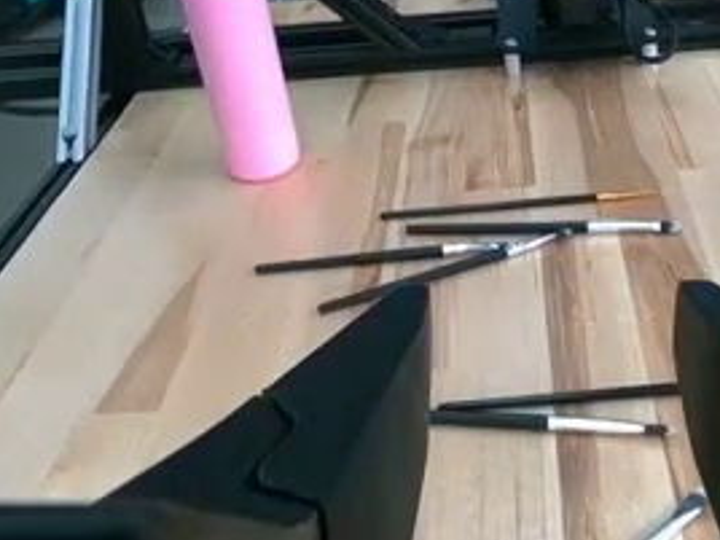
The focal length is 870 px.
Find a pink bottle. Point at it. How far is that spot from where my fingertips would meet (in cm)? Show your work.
Where the fingertips would meet: at (569, 310), depth ≈ 10.9 cm
Pink bottle: at (227, 4), depth ≈ 50.6 cm
Ahead = object depth - fingertip depth = 50.6 - 10.9 = 39.7 cm
Right of the fingertips ≈ -16.1 cm
Down from the fingertips ≈ -11.1 cm
Total distance = sqrt(ahead^2 + right^2 + down^2) = sqrt(39.7^2 + (-16.1)^2 + (-11.1)^2) = 44.3 cm
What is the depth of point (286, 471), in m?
0.060
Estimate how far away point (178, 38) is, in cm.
73.9
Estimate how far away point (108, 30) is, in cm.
67.3
